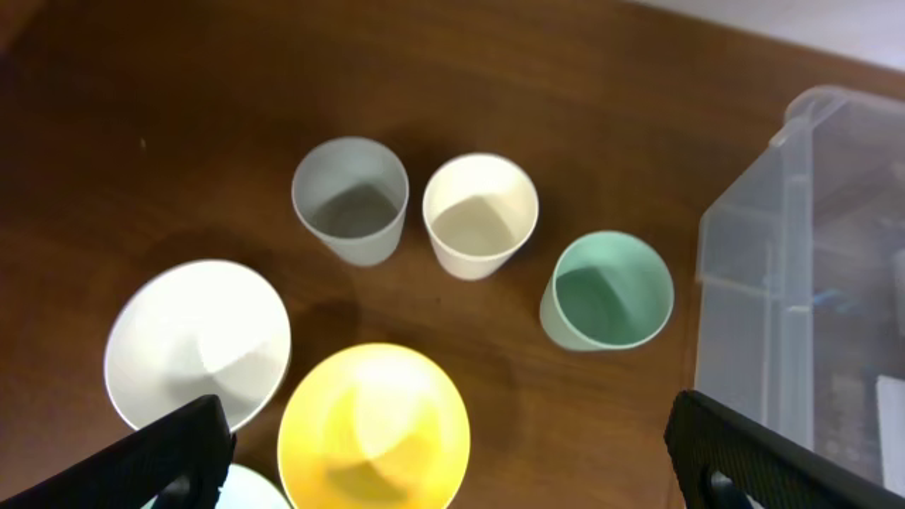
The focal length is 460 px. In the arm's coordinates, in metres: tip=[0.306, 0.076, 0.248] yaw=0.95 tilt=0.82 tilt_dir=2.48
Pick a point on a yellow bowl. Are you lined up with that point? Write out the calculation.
Yellow bowl: pixel (375, 436)
Where the gripper would land if lowered vertically: (436, 428)
Gap right in the image ≈ -0.043 m
Gap up in the image ≈ -0.006 m
Image right, in the arm's axes = (cos(yaw), sin(yaw)) = (cos(0.95), sin(0.95)) = (0.582, 0.813)
Image up, in the arm's axes = (-sin(yaw), cos(yaw)) = (-0.813, 0.582)
Move = gap right * image right + gap up * image up = -0.043 * (0.582, 0.813) + (-0.006) * (-0.813, 0.582) = (-0.020, -0.038) m
New position = tip + move = (0.306, 0.076) + (-0.020, -0.038) = (0.286, 0.038) m
Length of the move = sqrt((-0.020)^2 + (-0.038)^2) = 0.043 m
Lined up (within 0.02 m)? 0.043 >= 0.02, so no
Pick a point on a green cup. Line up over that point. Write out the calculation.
Green cup: pixel (608, 296)
Where the gripper would land if lowered vertically: (436, 428)
Gap right in the image ≈ 0.133 m
Gap up in the image ≈ 0.099 m
Image right, in the arm's axes = (cos(yaw), sin(yaw)) = (cos(0.95), sin(0.95)) = (0.582, 0.813)
Image up, in the arm's axes = (-sin(yaw), cos(yaw)) = (-0.813, 0.582)
Move = gap right * image right + gap up * image up = 0.133 * (0.582, 0.813) + 0.099 * (-0.813, 0.582) = (-0.003, 0.166) m
New position = tip + move = (0.306, 0.076) + (-0.003, 0.166) = (0.303, 0.242) m
Length of the move = sqrt((-0.003)^2 + 0.166^2) = 0.166 m
Lined up to begin with (within 0.02 m)? 0.166 >= 0.02, so no
